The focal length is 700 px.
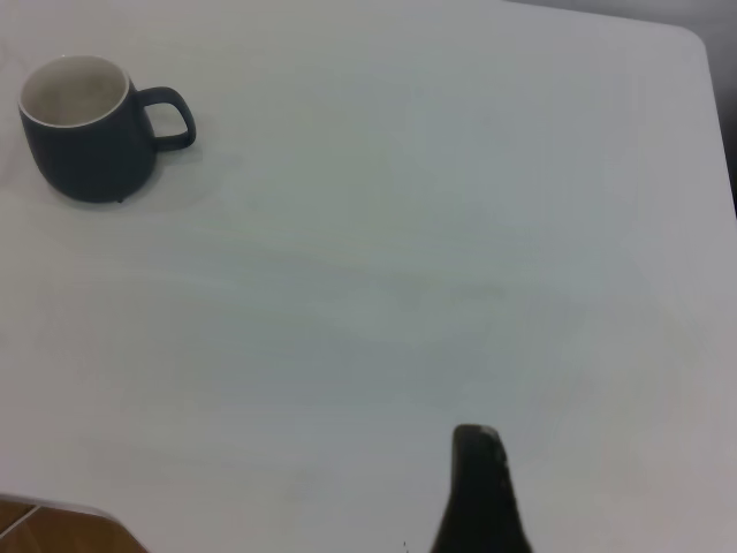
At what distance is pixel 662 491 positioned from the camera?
0.46m

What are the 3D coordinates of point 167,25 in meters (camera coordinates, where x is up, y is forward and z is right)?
(0.245, 0.675, -0.186)

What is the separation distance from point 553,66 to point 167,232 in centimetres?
38.9

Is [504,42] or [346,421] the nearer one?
[346,421]

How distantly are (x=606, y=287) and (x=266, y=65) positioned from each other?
362 mm

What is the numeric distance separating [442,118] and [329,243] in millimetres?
169

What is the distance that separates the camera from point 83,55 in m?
0.53

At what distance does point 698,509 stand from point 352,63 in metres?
0.46

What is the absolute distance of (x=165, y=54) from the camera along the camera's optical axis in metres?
0.65

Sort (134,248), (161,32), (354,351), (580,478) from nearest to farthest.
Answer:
(580,478) → (354,351) → (134,248) → (161,32)

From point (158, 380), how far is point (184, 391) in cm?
2.0

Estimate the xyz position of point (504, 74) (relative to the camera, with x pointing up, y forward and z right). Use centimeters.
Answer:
(19.5, 65.9, 13.3)

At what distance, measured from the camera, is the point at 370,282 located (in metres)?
0.54

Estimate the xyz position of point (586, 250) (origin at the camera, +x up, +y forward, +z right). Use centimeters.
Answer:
(2.5, 55.9, 17.8)

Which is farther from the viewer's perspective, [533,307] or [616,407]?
[533,307]

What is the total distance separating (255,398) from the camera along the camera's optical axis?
1.588ft

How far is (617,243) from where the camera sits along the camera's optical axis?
1.849 ft

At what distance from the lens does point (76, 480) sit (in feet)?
1.48

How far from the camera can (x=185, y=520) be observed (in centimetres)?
44.1

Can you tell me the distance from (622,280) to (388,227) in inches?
7.32

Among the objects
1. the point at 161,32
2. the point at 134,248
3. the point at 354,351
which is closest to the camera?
the point at 354,351

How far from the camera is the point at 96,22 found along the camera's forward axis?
672mm

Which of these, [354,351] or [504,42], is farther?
[504,42]
